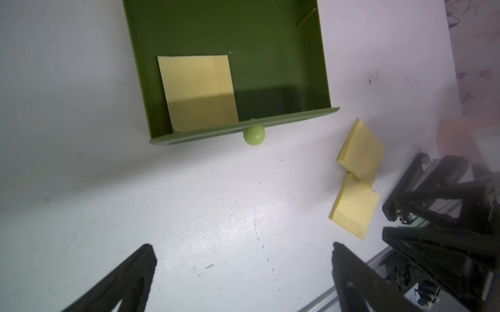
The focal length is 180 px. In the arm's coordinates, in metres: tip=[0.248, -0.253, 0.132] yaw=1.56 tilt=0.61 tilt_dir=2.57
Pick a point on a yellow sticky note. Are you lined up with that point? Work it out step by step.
Yellow sticky note: at (197, 81)
Where the gripper would land, going straight down: (212, 202)
Error right in the picture: about -0.018 m
Error up in the picture: about 0.132 m
Picture right, in the arm's axes = (cos(yaw), sin(yaw)) = (cos(1.56), sin(1.56)) = (0.011, 1.000)
Picture up, in the arm's axes = (-sin(yaw), cos(yaw)) = (-1.000, 0.011)
Move = error right * picture right + error up * picture up = -0.018 * (0.011, 1.000) + 0.132 * (-1.000, 0.011) = (-0.132, -0.017) m
New position = tip + move = (0.248, -0.253) + (-0.132, -0.017) = (0.116, -0.270) m
Length of the move = sqrt((-0.132)^2 + (-0.017)^2) = 0.133 m
Lined up (within 0.02 m)? 0.133 >= 0.02, so no
